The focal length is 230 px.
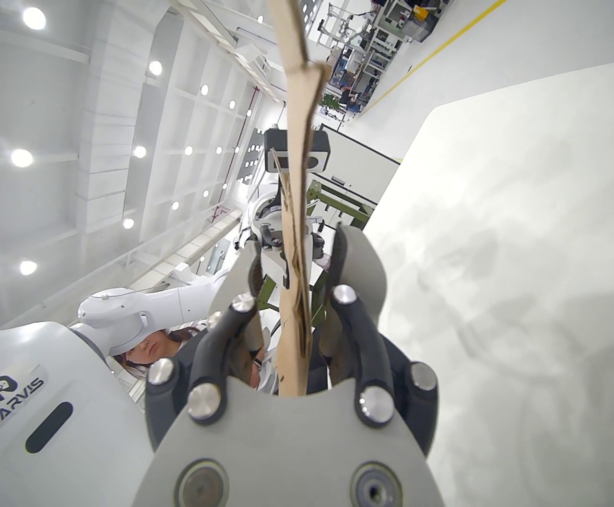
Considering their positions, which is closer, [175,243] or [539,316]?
[539,316]

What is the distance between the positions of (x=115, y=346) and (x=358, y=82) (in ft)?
18.04

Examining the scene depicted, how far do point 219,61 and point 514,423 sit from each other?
691.7cm

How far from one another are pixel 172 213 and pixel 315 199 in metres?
6.28

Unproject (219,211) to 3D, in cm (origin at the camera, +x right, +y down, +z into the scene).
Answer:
(-278.2, -98.8, 762.8)

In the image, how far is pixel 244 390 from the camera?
0.06 meters

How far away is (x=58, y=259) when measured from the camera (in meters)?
3.72

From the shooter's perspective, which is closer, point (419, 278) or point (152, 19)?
point (419, 278)

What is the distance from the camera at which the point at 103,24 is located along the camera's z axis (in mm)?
2771

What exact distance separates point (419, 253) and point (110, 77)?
5049 mm

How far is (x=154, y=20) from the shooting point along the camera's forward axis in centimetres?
333.4

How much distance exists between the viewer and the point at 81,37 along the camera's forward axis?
2693 millimetres

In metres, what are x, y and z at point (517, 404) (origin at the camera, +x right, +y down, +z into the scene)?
(0.165, 0.126, 0.155)

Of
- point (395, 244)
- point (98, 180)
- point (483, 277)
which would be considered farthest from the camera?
point (98, 180)

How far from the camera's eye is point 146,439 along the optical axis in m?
0.35

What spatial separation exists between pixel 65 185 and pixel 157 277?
263.6cm

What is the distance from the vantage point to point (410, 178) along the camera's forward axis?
0.49 meters

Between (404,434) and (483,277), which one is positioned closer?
(404,434)

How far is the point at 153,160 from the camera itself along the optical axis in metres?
4.82

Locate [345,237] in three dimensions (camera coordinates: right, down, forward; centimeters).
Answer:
(2.1, -0.2, 11.1)

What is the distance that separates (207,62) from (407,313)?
6.46 m

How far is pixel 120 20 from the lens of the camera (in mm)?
2927

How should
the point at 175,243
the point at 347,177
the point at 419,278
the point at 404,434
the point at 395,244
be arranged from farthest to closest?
the point at 175,243, the point at 347,177, the point at 395,244, the point at 419,278, the point at 404,434
